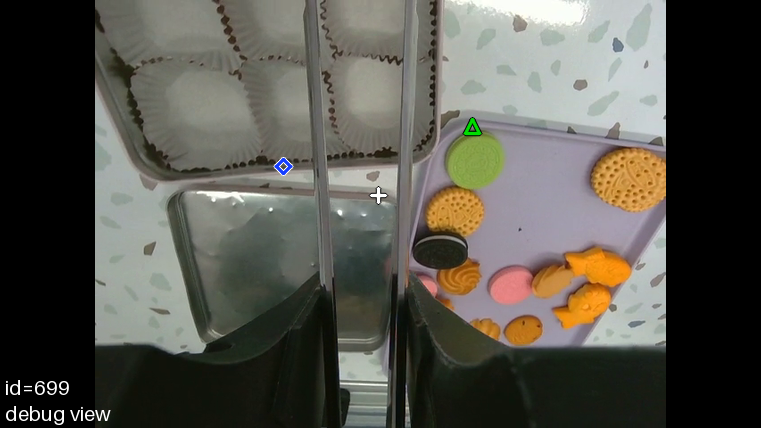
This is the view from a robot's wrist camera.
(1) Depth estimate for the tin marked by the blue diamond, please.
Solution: Somewhere near 21.8 cm.
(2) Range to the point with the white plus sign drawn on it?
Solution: Approximately 28.2 cm.
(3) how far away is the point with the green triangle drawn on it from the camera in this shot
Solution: About 25.1 cm.
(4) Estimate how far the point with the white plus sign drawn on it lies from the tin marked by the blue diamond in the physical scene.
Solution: Around 8.8 cm, point to point.
